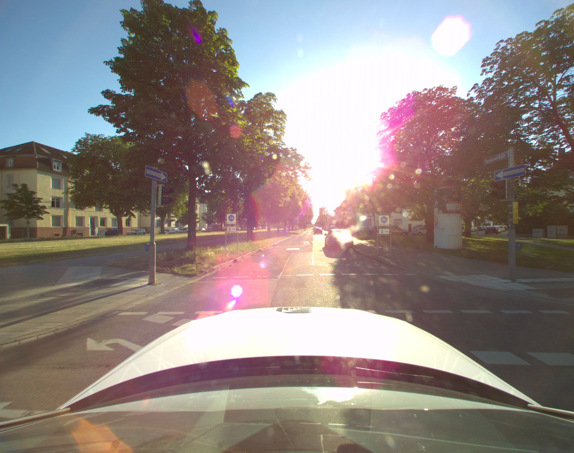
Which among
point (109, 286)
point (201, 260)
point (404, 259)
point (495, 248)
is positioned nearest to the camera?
point (109, 286)

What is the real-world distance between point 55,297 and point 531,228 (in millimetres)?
44230

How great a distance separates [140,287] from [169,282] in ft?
2.53

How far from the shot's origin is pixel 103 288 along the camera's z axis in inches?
227

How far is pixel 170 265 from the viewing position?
28.7 ft

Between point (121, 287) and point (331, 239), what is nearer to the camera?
point (121, 287)

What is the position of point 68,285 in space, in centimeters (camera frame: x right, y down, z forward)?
(-630, 168, 609)

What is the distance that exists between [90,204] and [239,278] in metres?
39.1

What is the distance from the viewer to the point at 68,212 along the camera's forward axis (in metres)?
39.6

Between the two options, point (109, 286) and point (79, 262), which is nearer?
point (109, 286)

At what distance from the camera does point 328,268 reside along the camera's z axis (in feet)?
27.7

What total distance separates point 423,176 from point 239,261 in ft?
43.4

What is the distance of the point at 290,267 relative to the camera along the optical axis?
869cm

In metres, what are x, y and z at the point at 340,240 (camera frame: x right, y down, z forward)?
(3.35, 1.03, 14.54)

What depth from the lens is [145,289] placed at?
5.83 meters

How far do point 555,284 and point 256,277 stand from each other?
27.3 ft

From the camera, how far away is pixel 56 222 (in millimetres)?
37964

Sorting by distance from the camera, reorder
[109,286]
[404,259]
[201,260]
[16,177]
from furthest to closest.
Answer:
[16,177] → [404,259] → [201,260] → [109,286]

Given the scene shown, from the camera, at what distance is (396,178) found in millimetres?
18394

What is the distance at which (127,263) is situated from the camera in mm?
9047

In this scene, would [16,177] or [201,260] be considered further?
[16,177]

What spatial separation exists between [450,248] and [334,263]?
751 cm

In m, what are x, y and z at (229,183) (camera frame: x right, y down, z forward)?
(-4.18, -2.80, 14.68)
